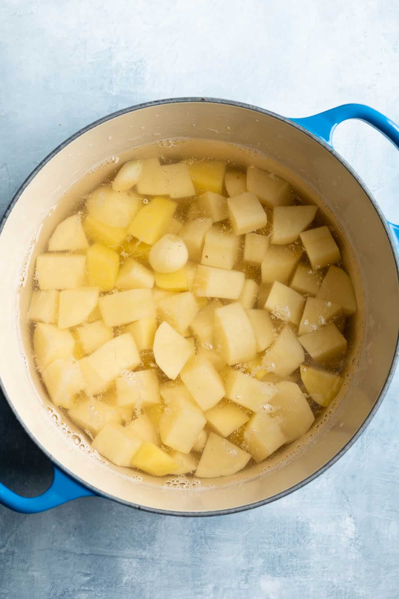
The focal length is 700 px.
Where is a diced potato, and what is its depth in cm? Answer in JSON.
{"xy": [291, 410], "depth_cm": 43.0}
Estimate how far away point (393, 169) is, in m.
0.453
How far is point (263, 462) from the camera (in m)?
0.427
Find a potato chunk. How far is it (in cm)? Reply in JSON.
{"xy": [234, 334], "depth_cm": 42.2}
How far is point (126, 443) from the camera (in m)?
0.418
